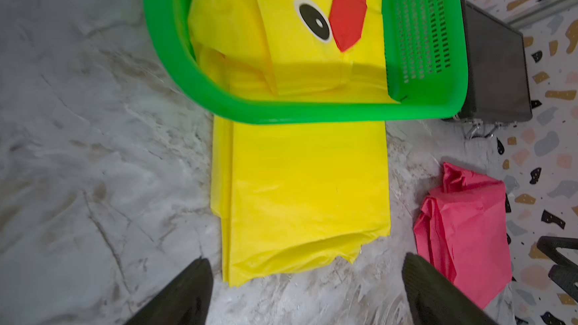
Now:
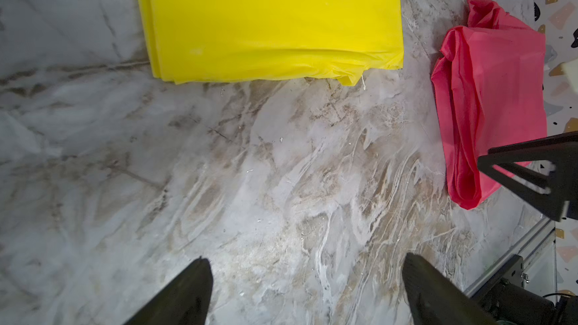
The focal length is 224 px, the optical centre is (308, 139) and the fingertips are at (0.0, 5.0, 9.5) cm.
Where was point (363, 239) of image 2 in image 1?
out of view
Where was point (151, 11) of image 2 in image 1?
[230, 241]
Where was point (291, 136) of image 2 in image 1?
[305, 303]
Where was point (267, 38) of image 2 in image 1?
[296, 242]
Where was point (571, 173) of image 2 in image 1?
out of view
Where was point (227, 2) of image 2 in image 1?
[274, 224]
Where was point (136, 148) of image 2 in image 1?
out of view
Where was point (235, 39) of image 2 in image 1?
[276, 246]
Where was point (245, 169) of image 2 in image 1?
out of view
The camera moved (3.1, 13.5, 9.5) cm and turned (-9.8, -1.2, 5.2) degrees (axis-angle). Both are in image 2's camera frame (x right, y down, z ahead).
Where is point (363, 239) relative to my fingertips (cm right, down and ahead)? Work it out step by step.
Match in image 1: out of view, so can't triangulate
Depth ≈ 23.8 cm
Right of the camera ≈ 5.9 cm
Down from the camera ≈ 9.9 cm
Offset = (right, down, depth) - fingertips = (5.9, 9.9, 23.8) - (0.0, 5.0, 9.5) = (5.9, 4.9, 14.3) cm
Between the fingers? no
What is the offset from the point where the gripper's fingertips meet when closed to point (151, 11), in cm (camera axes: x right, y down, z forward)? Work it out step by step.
Match in image 1: (230, 241)
Lens distortion: small, but non-square pixels can throw off triangulation
Depth ≈ 13.7 cm
Right of the camera ≈ -9.6 cm
Down from the camera ≈ -7.4 cm
Offset = (right, down, depth) - fingertips = (-9.6, -7.4, 13.7) - (0.0, 5.0, 9.5) = (-9.6, -12.4, 4.2) cm
Between the fingers? no
